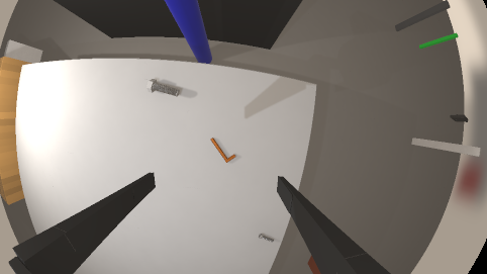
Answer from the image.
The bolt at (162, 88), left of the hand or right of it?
left

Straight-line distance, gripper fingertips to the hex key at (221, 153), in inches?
8.3

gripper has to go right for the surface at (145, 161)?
No.

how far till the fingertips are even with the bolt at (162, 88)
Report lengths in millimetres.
196

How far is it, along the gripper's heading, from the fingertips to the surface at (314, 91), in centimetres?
22.4

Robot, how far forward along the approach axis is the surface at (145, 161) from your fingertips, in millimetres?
211

